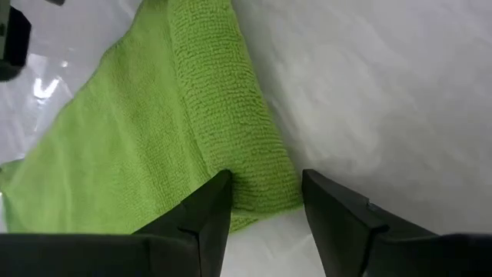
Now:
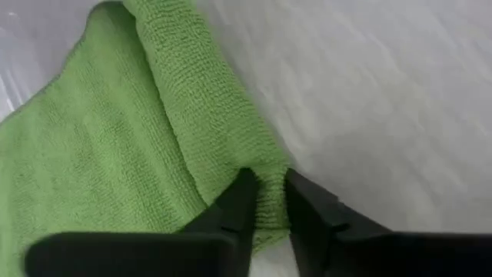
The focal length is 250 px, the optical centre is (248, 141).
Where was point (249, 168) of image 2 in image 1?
on the gripper
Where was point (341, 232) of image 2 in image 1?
on the gripper
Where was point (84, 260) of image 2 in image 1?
on the gripper
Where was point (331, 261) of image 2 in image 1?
on the gripper
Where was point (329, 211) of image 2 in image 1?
on the gripper
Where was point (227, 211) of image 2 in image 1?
on the gripper
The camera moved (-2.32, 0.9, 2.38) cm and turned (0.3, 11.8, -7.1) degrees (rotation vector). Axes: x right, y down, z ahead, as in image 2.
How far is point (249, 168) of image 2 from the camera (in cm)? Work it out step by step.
In image 1: it moves with the camera, so can't triangulate
Estimated depth ≈ 10.3 cm
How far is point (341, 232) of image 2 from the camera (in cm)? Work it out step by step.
In image 1: it moves with the camera, so can't triangulate
Estimated depth ≈ 6.0 cm
